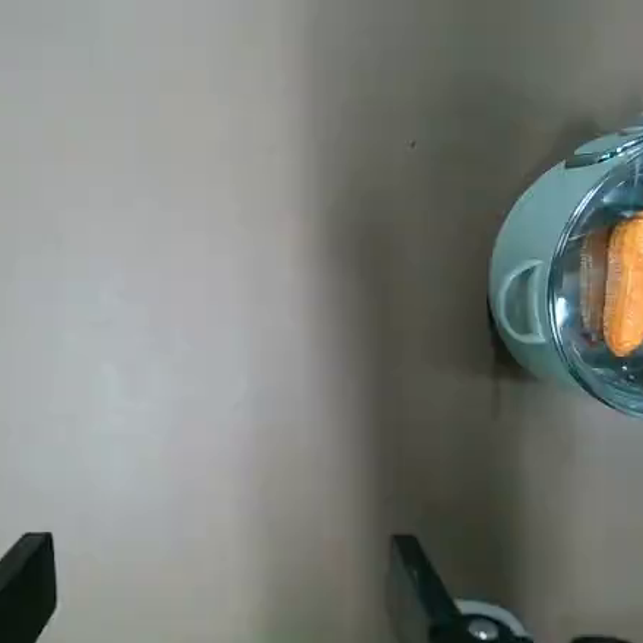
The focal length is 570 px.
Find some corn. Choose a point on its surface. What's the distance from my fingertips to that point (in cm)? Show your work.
Where the fingertips would meet: at (225, 542), depth ≈ 15.6 cm
Corn: at (637, 249), depth ≈ 50.5 cm
Ahead = object depth − fingertip depth = 50.5 − 15.6 = 34.9 cm
Right of the fingertips ≈ 35.2 cm
Down from the fingertips ≈ -14.9 cm
Total distance = √(ahead² + right² + down²) = √(34.9² + 35.2² + (-14.9)²) = 51.8 cm
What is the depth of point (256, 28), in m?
0.541
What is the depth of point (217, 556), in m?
0.644
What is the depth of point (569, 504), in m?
0.645
